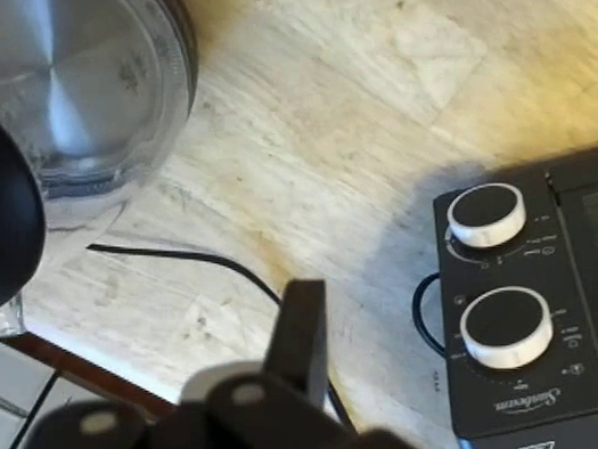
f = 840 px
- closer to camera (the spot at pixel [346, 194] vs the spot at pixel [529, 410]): The spot at pixel [529, 410].
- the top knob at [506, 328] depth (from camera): 40.1 centimetres.
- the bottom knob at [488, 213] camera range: 46.7 centimetres.
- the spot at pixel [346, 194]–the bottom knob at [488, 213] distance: 10.7 centimetres.
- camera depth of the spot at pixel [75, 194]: 44.2 centimetres.
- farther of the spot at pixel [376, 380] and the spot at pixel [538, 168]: The spot at pixel [376, 380].
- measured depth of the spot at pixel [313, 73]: 50.1 centimetres.
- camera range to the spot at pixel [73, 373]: 180.0 centimetres.
